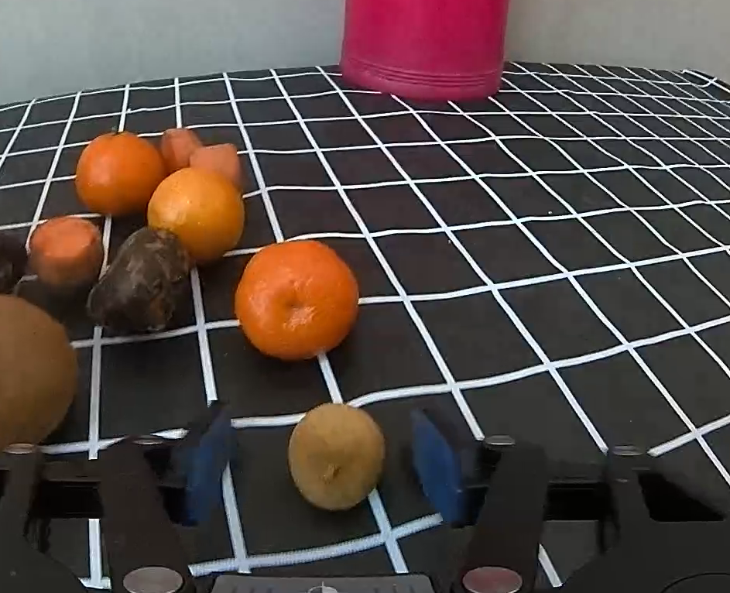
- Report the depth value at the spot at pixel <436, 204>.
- around 28.9cm
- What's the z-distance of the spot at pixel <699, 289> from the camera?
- around 24.9cm
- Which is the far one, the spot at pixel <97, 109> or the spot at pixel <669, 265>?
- the spot at pixel <97, 109>
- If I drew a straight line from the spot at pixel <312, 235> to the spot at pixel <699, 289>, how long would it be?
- around 19.0cm
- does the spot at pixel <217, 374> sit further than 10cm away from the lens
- yes
